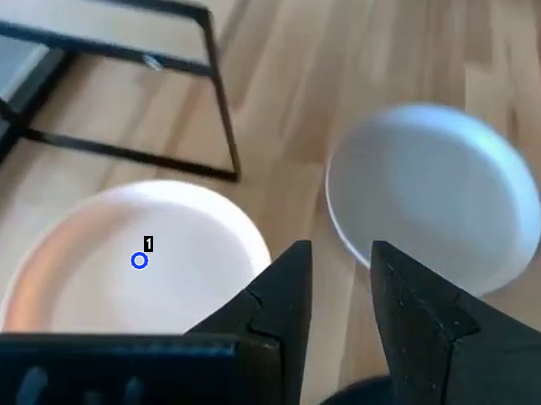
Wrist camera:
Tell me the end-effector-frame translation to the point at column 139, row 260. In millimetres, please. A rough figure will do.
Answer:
Head 147 millimeters left, 103 millimeters down and 176 millimeters forward.
